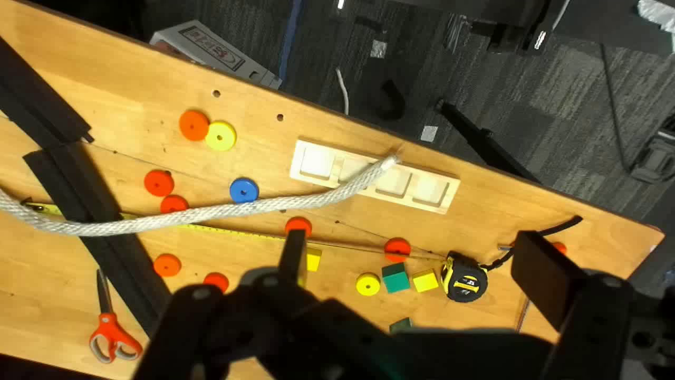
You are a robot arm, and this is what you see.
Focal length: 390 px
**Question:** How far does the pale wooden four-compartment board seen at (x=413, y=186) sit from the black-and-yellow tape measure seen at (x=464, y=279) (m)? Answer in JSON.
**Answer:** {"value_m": 0.16}

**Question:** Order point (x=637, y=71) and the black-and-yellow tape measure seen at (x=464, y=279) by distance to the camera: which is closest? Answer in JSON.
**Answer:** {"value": "black-and-yellow tape measure seen at (x=464, y=279)"}

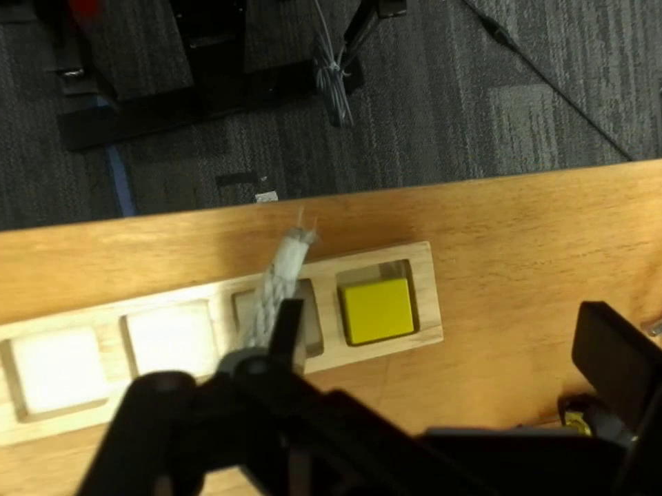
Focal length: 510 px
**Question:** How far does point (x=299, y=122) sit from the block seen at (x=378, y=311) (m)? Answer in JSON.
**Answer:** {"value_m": 0.95}

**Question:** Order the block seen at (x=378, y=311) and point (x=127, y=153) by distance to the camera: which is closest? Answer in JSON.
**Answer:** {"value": "block seen at (x=378, y=311)"}

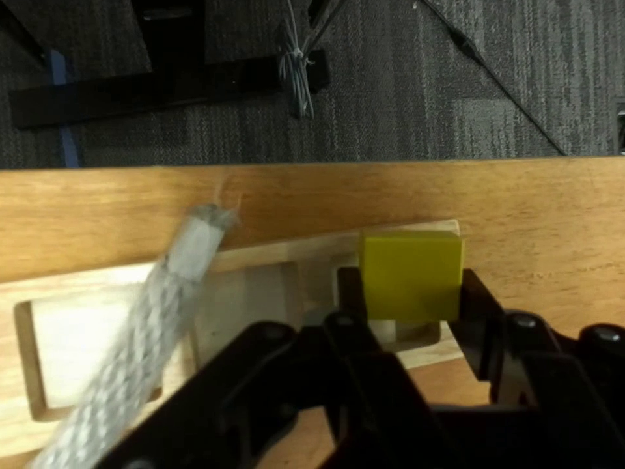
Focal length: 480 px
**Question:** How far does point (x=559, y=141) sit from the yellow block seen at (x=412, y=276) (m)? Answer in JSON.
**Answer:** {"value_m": 1.26}

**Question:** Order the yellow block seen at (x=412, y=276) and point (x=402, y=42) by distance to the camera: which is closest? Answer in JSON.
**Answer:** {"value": "yellow block seen at (x=412, y=276)"}

